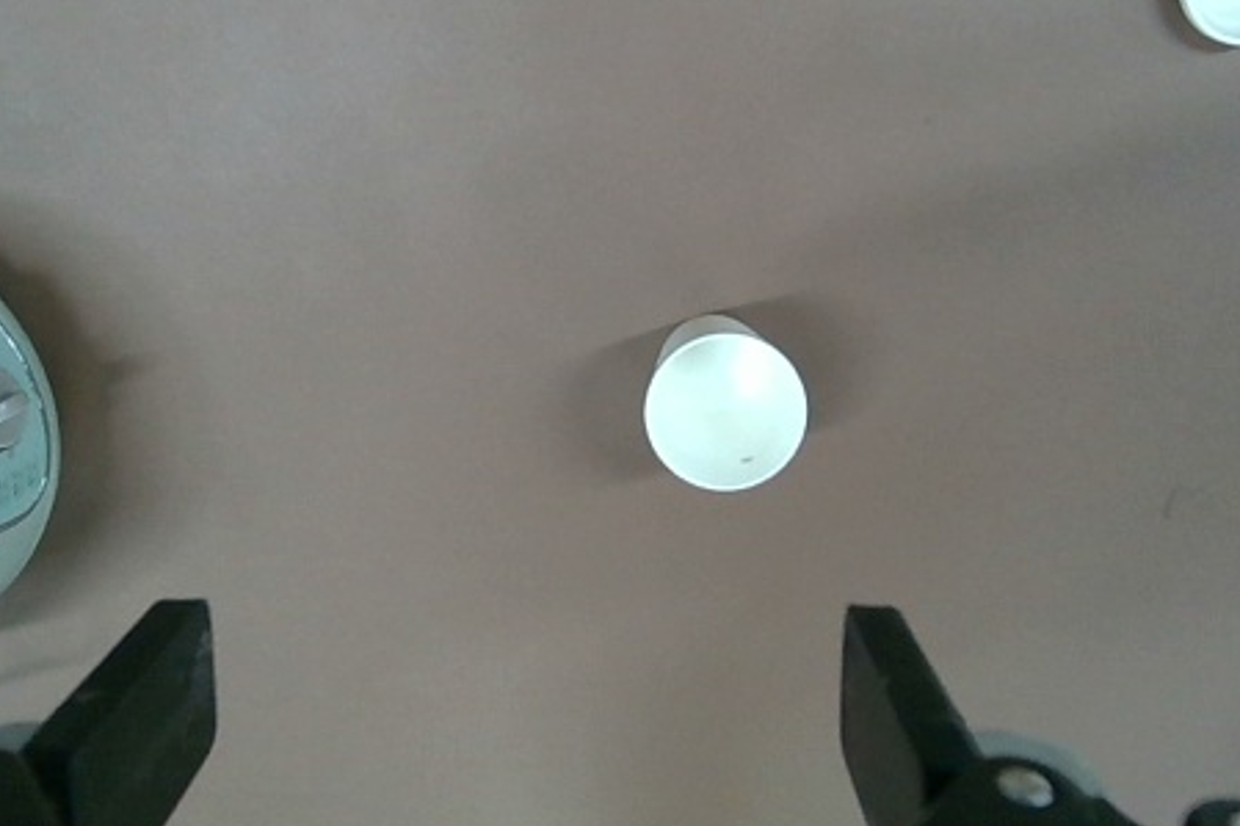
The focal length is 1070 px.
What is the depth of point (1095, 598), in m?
0.608
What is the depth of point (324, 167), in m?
0.576
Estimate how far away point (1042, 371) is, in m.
0.584
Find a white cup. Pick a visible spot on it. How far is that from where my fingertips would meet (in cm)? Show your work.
Where the fingertips would meet: at (527, 662), depth: about 16.4 cm
White cup: at (724, 396), depth: about 51.3 cm
Forward = object depth - fingertip depth = 51.3 - 16.4 = 34.9 cm
Right of the fingertips: about 7.3 cm
Down from the fingertips: about 0.4 cm
Total distance = sqrt(forward^2 + right^2 + down^2) = sqrt(34.9^2 + 7.3^2 + 0.4^2) = 35.7 cm
